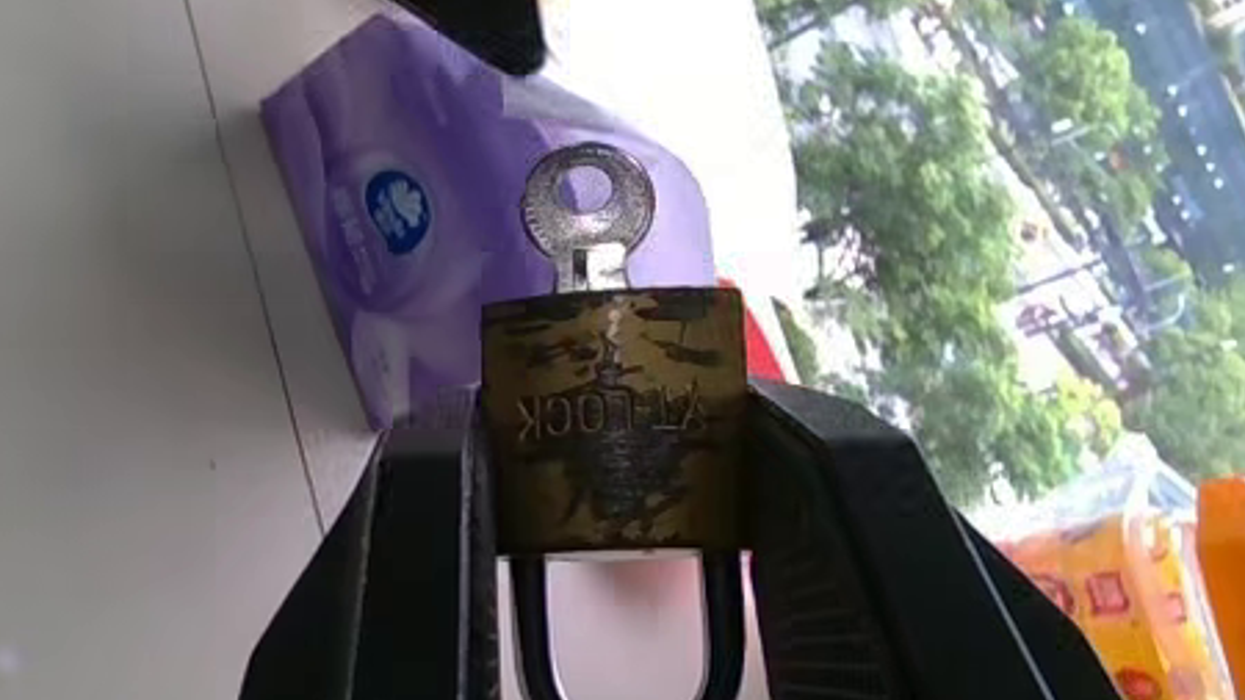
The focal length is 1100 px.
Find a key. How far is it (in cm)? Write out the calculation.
Pixel: (576, 217)
Edges: (524, 217), (654, 217)
Span in pixels = 654 - 524 = 130 px
Physical span: about 1.3 cm
Depth = focal length * physical span / span in pixels = 1100 * 1.3 / 130 = 11.0 cm
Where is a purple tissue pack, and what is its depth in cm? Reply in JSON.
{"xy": [427, 195], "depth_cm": 30.3}
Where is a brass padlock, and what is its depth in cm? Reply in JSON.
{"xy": [610, 471], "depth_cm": 9.5}
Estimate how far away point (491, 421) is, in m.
0.100
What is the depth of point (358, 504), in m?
0.079
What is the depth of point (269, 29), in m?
0.384
